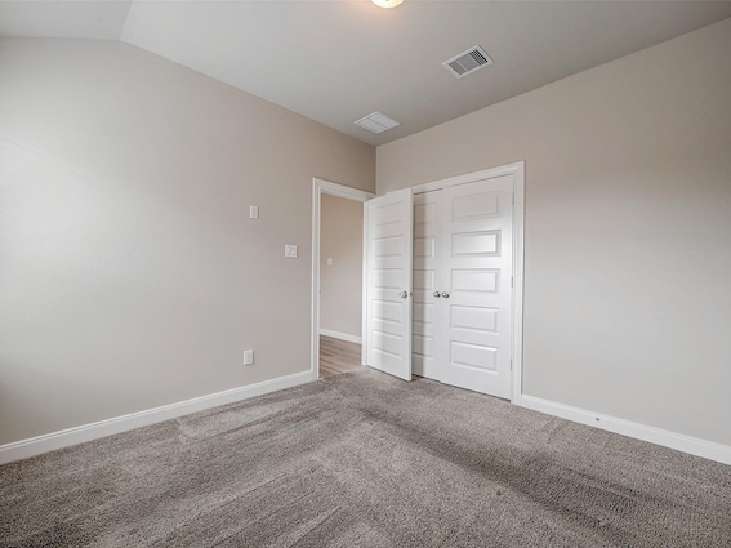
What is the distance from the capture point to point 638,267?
2342 mm

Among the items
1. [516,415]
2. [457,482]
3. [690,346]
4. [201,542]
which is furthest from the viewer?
[516,415]

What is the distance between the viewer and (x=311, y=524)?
152 cm

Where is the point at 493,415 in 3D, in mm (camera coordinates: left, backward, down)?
(-1083, -2710, 1201)

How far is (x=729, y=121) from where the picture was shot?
2.03 metres

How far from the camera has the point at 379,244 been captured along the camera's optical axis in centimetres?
398

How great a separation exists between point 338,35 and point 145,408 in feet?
10.1

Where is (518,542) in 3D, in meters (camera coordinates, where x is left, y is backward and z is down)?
(-0.68, -1.42, 1.19)

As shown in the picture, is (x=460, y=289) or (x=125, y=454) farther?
(x=460, y=289)

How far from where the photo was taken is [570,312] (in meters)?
2.65

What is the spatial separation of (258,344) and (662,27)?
391 centimetres

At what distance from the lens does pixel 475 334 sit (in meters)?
3.26

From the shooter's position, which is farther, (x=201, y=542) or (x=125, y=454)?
(x=125, y=454)

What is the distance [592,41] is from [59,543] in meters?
4.15

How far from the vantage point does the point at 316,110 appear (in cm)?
330

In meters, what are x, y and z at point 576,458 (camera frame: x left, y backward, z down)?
(-1.38, -2.08, 1.20)

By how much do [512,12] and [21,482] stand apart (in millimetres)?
4005

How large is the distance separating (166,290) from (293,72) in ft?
6.75

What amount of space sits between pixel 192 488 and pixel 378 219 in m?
3.10

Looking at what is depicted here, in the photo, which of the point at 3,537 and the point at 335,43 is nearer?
the point at 3,537

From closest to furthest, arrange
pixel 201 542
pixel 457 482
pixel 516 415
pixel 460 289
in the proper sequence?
pixel 201 542 < pixel 457 482 < pixel 516 415 < pixel 460 289

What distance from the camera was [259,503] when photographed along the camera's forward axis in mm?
1661

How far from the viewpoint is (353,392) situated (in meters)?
3.20
